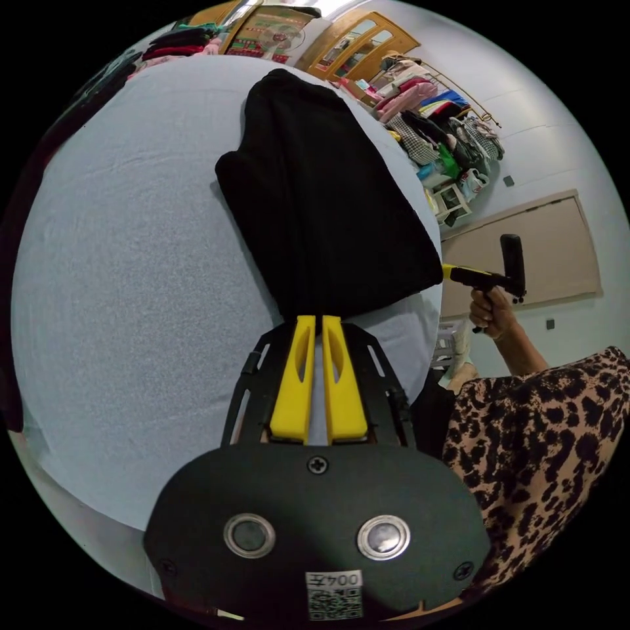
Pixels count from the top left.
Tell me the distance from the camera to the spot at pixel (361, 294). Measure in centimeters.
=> 22.9 cm
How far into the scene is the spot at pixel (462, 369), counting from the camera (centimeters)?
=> 130.1 cm
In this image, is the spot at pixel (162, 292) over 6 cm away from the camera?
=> yes
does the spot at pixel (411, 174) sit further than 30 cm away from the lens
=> yes
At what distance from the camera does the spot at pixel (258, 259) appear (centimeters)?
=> 18.3 cm
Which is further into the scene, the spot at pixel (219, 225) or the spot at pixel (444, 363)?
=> the spot at pixel (444, 363)
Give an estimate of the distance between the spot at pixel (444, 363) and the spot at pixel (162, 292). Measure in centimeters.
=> 189.3 cm
